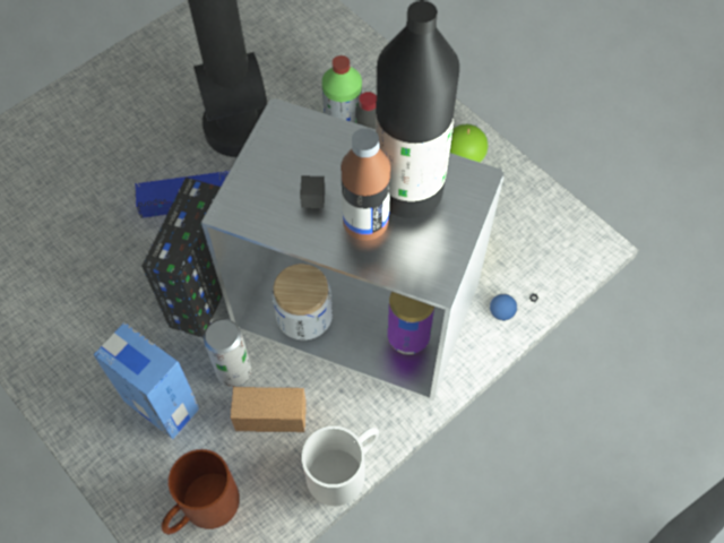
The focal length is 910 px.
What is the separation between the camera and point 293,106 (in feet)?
4.022

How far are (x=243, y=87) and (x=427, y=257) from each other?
513 millimetres

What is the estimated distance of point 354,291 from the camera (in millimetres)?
1436

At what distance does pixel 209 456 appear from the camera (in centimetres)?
122.4

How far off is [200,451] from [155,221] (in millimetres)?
458

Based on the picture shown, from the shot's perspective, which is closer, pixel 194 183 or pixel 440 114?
pixel 440 114

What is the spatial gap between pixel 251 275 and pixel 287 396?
0.207m

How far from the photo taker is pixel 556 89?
266.1cm

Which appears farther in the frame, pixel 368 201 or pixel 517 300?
pixel 517 300

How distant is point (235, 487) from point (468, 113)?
771mm

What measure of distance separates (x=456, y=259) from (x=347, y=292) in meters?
0.354

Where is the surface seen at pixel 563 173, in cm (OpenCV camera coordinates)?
(55.8, -27.1, 252.0)

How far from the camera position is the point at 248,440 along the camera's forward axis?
4.354 feet

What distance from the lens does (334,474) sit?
1.299 m

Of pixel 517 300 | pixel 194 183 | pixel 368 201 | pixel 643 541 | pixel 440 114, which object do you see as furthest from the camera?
pixel 643 541

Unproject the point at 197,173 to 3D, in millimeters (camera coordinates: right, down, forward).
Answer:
(-281, -167, 1552)

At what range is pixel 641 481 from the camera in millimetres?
2110

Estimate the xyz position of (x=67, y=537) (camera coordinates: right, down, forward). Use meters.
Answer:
(-0.666, 0.602, 2.052)

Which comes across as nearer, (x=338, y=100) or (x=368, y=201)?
(x=368, y=201)

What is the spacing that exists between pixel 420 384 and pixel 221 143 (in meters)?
0.536

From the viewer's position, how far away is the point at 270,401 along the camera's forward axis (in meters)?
1.292

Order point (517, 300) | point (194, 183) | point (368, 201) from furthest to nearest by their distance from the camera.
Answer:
point (517, 300) > point (194, 183) > point (368, 201)

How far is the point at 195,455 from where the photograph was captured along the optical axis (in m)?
1.218
